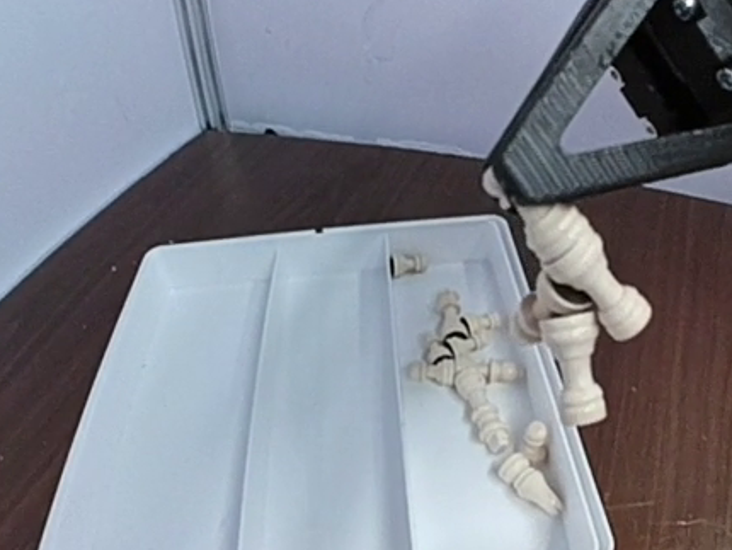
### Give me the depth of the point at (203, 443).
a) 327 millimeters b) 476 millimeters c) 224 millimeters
a

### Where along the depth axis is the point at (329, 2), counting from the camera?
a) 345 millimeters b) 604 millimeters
b

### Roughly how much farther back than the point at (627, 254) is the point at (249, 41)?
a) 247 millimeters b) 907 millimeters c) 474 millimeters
a

